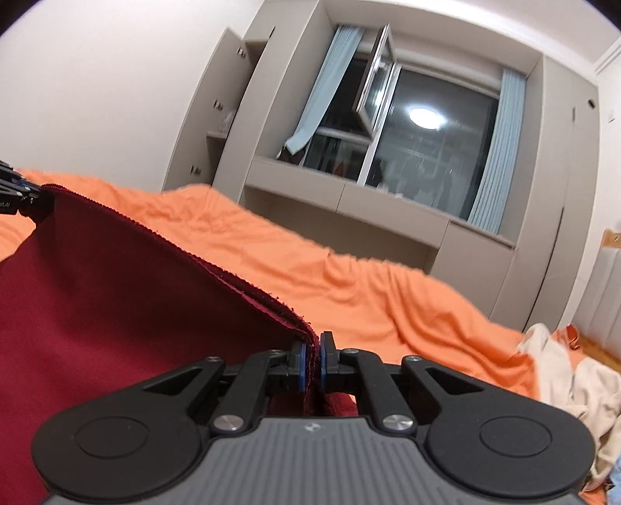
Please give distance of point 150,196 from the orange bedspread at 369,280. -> Roughly 0.91 meters
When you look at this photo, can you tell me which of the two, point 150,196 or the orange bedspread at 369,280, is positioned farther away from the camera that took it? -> Point 150,196
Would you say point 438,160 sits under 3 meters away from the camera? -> Yep
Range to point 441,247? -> Roughly 1.59 meters
